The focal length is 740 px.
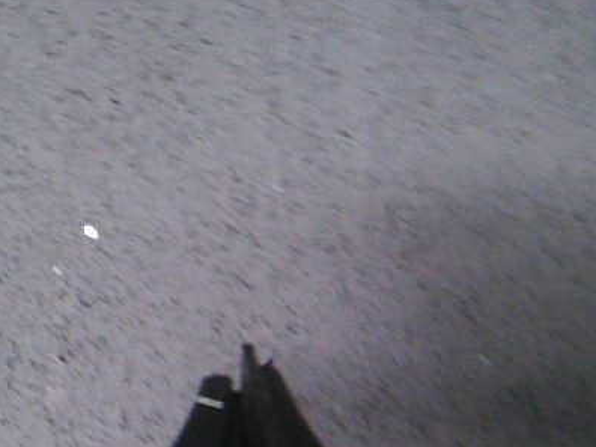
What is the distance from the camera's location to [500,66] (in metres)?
0.330

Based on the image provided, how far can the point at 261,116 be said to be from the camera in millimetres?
329

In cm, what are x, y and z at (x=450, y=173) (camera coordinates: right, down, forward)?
(6.3, -2.1, 31.7)

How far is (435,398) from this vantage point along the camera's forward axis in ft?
0.961

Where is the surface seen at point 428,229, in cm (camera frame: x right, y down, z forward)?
(5.3, 0.3, 31.1)

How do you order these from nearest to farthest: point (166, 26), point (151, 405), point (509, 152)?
point (151, 405) → point (509, 152) → point (166, 26)

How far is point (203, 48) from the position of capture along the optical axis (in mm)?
340

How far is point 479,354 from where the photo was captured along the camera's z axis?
29.7cm

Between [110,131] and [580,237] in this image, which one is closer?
[580,237]

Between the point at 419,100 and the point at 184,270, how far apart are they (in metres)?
0.125

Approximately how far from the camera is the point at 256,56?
0.337m

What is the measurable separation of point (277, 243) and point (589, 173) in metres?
0.129

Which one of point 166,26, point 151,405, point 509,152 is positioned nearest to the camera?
point 151,405

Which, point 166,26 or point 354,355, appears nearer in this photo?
point 354,355

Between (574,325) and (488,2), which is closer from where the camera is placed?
(574,325)

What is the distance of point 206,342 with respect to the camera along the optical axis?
11.91 inches

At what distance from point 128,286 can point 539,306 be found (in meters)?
0.166

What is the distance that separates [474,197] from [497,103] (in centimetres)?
4.4

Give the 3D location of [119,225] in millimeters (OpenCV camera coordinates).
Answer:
(-78, 1, 318)

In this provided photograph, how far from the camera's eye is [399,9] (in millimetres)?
340

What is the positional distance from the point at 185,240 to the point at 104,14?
120mm

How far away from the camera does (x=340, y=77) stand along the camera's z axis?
1.090ft
